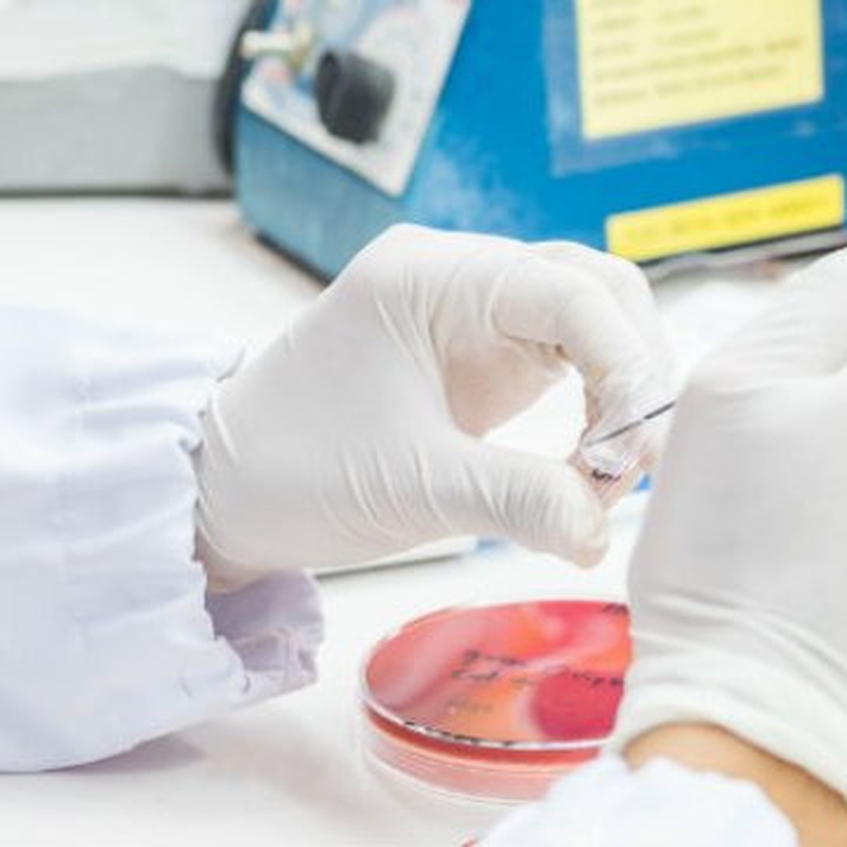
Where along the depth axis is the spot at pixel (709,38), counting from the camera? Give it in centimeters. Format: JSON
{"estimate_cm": 118.1}
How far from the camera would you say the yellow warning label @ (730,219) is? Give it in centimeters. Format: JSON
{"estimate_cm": 120.3}
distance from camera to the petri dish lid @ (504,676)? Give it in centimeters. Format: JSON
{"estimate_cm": 95.1}
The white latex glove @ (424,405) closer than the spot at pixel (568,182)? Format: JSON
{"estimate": true}
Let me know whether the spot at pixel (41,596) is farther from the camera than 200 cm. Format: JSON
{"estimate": false}
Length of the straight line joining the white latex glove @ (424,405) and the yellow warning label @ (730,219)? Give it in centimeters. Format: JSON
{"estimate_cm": 30.9}
